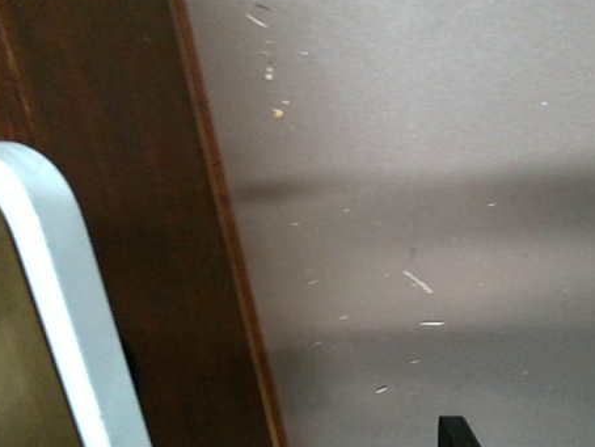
Q: Checking: how far is the spot at (42, 126) from my camera right now? Measure in centimeters. A rough figure will do. Return JSON.
A: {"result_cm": 16}
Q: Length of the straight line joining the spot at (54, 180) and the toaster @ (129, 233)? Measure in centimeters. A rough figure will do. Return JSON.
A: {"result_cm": null}
Q: Range to the spot at (177, 315)? Measure in centimeters. A rough figure will do. Return JSON.
A: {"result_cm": 22}
